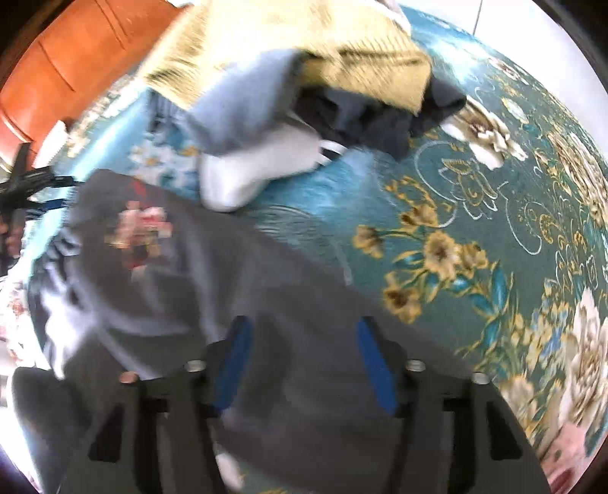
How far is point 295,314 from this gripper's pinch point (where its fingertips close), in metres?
0.05

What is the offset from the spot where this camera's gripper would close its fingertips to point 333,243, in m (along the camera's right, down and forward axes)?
(0.024, -0.051, 0.061)

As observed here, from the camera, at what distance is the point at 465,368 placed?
145 mm

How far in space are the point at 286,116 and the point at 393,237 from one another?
13.9cm

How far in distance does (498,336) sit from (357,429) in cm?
14.8

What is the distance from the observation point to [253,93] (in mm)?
139

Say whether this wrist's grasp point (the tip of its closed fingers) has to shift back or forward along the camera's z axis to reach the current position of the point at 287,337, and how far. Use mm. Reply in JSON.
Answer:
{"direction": "forward", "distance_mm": 41}

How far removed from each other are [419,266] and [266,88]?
0.611 ft

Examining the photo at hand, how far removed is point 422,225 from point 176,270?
0.699 feet

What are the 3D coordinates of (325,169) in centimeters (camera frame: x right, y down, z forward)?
(2.1, -8.8, 21.1)

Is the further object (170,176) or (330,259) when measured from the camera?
(170,176)

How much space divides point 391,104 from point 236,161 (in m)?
0.15

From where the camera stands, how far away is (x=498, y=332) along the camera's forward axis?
5.86 inches

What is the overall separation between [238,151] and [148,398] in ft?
0.57

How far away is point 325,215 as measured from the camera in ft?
0.65

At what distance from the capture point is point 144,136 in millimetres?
279

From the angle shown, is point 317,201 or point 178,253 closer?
point 178,253

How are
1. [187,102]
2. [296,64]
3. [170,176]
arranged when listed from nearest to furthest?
[296,64]
[187,102]
[170,176]

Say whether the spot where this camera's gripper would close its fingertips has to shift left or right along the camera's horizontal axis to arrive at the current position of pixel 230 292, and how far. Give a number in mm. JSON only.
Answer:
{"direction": "left", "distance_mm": 57}

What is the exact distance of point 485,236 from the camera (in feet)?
0.57

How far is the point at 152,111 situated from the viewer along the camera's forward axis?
224 millimetres

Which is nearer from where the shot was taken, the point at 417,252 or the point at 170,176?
the point at 417,252

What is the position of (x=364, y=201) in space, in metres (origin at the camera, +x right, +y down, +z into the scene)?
(0.054, -0.053, 0.197)

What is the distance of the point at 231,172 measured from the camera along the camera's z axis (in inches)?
6.75

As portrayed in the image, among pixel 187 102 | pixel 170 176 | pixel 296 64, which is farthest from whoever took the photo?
pixel 170 176

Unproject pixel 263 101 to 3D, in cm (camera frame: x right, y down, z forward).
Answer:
(-3.0, -12.0, 14.2)

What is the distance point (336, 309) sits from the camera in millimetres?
174
